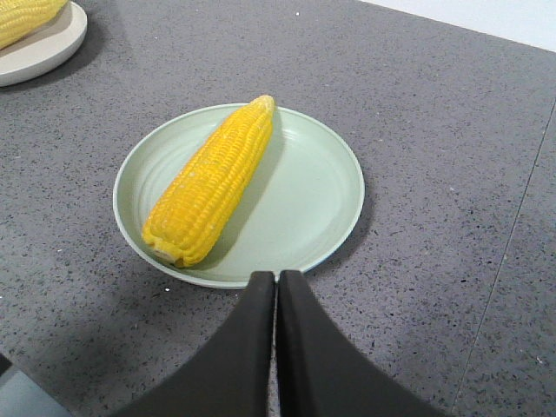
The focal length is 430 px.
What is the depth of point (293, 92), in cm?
43.5
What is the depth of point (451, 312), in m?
0.277
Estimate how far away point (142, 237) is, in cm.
29.0
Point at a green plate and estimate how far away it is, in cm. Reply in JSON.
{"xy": [298, 210], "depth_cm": 32.3}
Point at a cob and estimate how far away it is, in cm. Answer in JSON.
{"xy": [184, 225], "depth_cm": 28.1}
